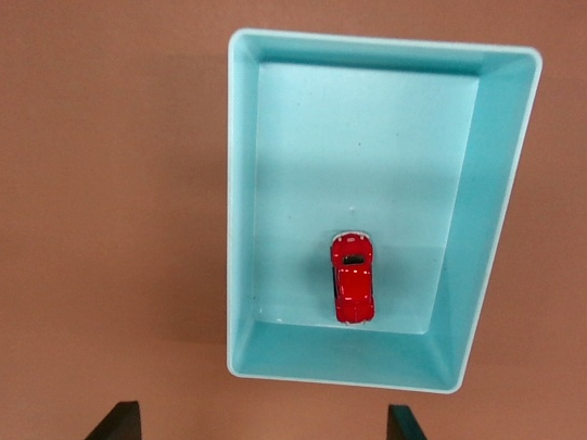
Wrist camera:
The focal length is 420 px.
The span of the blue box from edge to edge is 24.1 cm.
